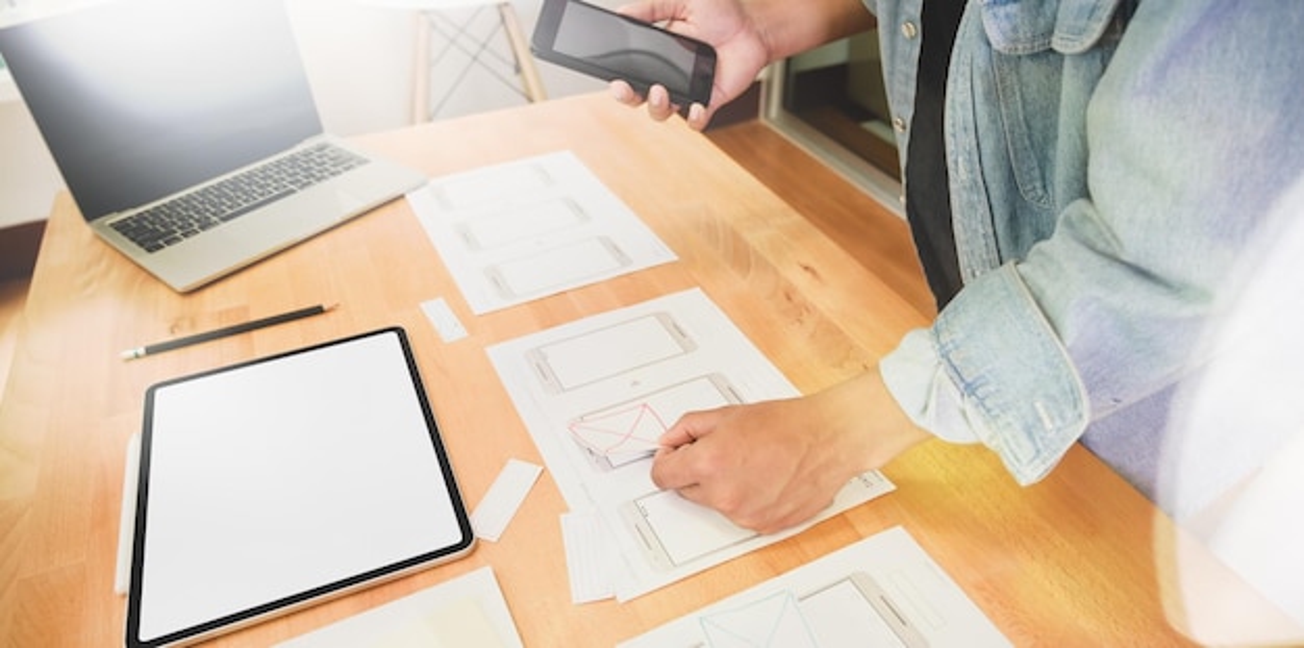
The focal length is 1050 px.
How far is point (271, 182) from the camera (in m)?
1.12
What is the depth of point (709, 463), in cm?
75.1
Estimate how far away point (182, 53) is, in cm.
106.6
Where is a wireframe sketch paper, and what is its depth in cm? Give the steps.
Location: (625, 419)
Opposite edges: (592, 319), (705, 565)
Size in pixels = √((705 - 592)² + (565 - 319)²) = 271 px
True size ≈ 22.2 cm
Depth = focal length · true size / size in pixels = 1050 · 22.2 / 271 = 86.0 cm
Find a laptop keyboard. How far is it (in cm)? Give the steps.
Location: (234, 196)
Opposite edges: (126, 236), (353, 153)
Size in pixels = √((353 - 126)² + (236 - 153)²) = 242 px
True size ≈ 25.1 cm
Depth = focal length · true size / size in pixels = 1050 · 25.1 / 242 = 108.9 cm
